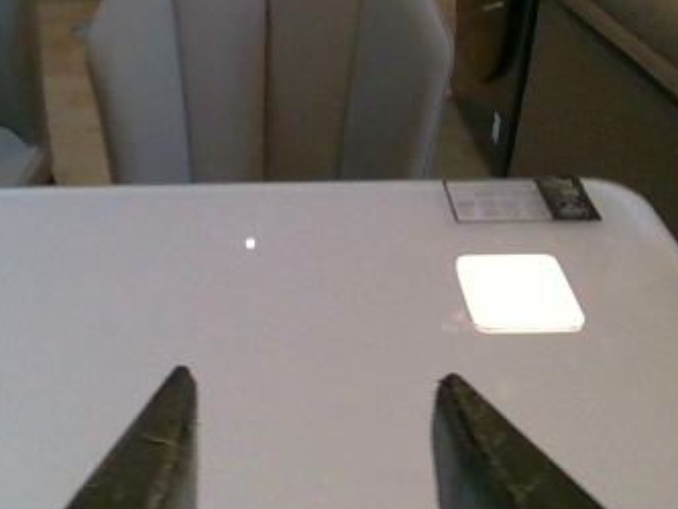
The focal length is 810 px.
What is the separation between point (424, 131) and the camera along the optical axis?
1.07 m

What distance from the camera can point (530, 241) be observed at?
2.523ft

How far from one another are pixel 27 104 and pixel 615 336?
1.11m

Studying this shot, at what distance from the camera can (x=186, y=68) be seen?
105.0 cm

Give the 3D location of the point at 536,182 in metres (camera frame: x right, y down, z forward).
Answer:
(0.198, -0.074, 0.846)

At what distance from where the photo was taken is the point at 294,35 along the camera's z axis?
106.0 centimetres

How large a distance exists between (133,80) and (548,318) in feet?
1.97

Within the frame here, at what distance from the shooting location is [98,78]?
0.98 meters

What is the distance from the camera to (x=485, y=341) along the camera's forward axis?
25.80 inches

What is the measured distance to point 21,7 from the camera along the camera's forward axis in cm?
128.2

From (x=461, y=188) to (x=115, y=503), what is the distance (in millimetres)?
783

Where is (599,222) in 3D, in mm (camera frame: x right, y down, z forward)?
(246, -31, 802)

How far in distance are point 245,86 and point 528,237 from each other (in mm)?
481

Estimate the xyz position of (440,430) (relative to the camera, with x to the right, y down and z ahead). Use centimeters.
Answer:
(1.2, 2.1, 9.8)

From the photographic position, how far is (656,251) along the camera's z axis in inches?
30.26

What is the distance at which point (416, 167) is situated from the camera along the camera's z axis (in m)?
1.09
